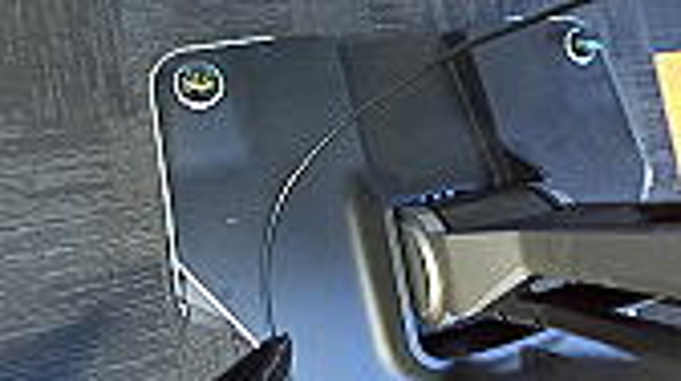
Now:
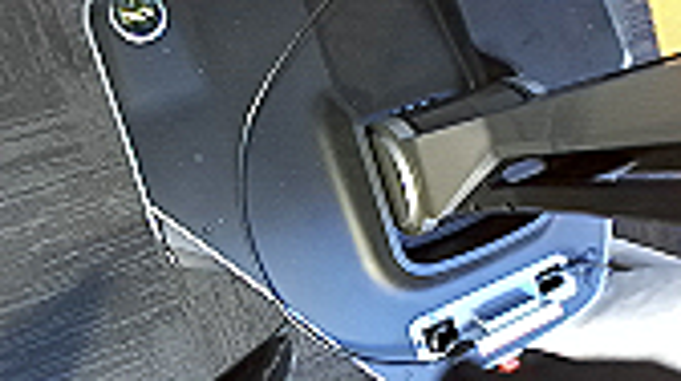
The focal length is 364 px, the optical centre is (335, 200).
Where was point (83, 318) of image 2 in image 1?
[79, 355]
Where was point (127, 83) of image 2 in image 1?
[177, 142]
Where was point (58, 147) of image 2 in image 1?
[93, 183]
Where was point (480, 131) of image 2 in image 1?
[512, 244]
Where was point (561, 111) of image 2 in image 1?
[597, 247]
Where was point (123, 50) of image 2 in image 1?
[179, 114]
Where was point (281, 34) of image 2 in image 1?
[324, 116]
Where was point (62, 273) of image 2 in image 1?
[68, 306]
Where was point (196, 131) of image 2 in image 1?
[233, 195]
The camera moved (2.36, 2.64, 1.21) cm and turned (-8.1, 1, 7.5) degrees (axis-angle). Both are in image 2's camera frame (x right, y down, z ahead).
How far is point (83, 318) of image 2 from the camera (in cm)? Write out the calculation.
In image 1: (79, 355)
Lens distortion: small
Without the rotation = (79, 355) rotated by (8.1, -1, -7.5) degrees = (102, 329)
Parallax in x = 102 - 83 = 19 px
Pixels from centre = 102 - 335 = -233 px
Depth = (focal length · move right - pixels from centre · move ahead) / parallax = (364 · 2.36 - (-233) · 1.21) / 19 = (859.04 - (-281.93)) / 19 = 1140.97 / 19 = 60.1 cm
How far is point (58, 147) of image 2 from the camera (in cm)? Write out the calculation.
In image 1: (93, 183)
Lens distortion: small
Without the rotation = (93, 183) rotated by (8.1, -1, -7.5) degrees = (78, 164)
Parallax in x = 78 - 58 = 20 px
Pixels from centre = 78 - 335 = -257 px
Depth = (focal length · move right - pixels from centre · move ahead) / parallax = (364 · 2.36 - (-257) · 1.21) / 20 = (859.04 - (-310.97)) / 20 = 1170.01 / 20 = 58.5 cm
